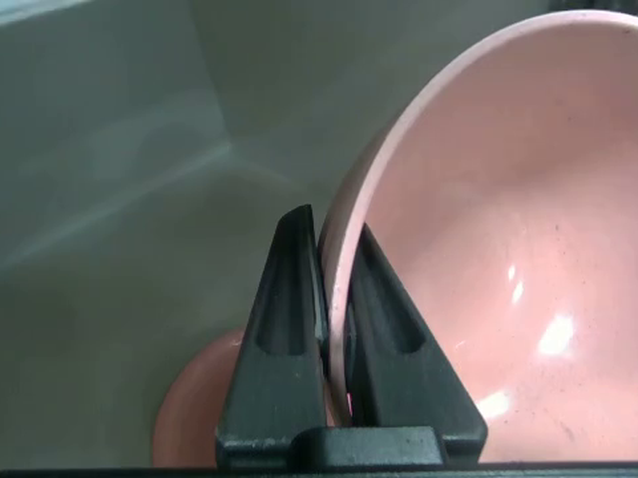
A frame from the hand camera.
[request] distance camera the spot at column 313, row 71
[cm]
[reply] It's roughly 43.6 centimetres from the lens.
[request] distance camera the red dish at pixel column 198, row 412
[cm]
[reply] It's roughly 29.5 centimetres from the lens.
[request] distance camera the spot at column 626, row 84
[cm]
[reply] It's roughly 12.5 centimetres from the lens.
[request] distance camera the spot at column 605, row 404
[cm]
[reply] It's roughly 15.5 centimetres from the lens.
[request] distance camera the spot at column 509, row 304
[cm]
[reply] It's roughly 16.2 centimetres from the lens.
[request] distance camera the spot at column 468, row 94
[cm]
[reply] It's roughly 11.8 centimetres from the lens.
